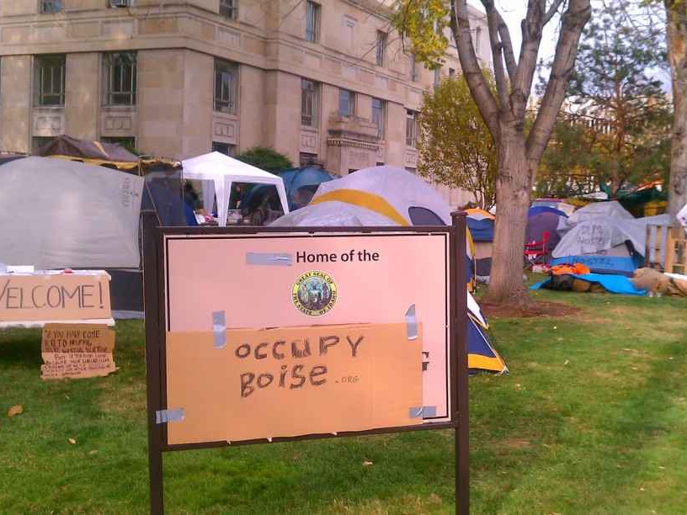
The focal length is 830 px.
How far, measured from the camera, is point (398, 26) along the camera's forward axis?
1251 cm

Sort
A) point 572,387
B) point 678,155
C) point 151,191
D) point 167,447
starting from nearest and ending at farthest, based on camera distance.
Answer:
point 167,447, point 572,387, point 151,191, point 678,155

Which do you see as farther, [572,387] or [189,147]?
[189,147]

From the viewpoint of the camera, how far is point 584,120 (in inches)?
1060

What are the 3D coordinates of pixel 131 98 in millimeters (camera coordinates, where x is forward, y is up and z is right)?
(32965, 6272, -8358)

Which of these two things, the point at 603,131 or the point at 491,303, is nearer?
the point at 491,303

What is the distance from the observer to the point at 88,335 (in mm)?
7541

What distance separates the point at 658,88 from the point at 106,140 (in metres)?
21.0

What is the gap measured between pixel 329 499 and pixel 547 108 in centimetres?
864

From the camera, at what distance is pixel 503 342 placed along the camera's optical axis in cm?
961

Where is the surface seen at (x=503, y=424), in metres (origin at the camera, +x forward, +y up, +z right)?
(6.10, -1.24, 1.19)

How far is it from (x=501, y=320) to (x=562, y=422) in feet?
17.0

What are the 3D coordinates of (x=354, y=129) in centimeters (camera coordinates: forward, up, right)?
(3957, 615, 55)

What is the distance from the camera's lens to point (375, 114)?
142ft

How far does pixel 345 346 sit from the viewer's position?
12.5 ft

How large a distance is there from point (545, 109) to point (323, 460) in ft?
26.5

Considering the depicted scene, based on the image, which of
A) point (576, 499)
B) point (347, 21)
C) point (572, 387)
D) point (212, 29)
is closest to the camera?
point (576, 499)

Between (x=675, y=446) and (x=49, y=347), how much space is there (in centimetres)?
523

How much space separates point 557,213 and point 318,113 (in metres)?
18.5

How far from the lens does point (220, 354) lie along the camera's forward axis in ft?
12.0

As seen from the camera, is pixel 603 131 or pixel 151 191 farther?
pixel 603 131

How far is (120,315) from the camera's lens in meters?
9.20

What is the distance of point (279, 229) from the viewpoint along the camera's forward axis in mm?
3668
